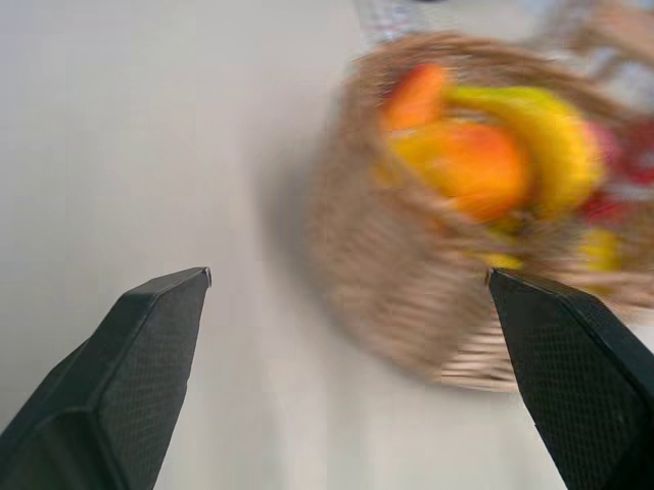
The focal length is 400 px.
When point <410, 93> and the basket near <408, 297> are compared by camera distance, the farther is point <410, 93>.
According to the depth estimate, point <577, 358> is 6.7 centimetres from the camera.
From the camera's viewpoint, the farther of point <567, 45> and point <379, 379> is point <567, 45>.
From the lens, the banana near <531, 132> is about 20.9 centimetres away.
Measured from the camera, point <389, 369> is 21.7 centimetres away.
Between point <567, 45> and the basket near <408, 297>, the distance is 39.9 centimetres.
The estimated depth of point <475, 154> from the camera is 19.9 centimetres.
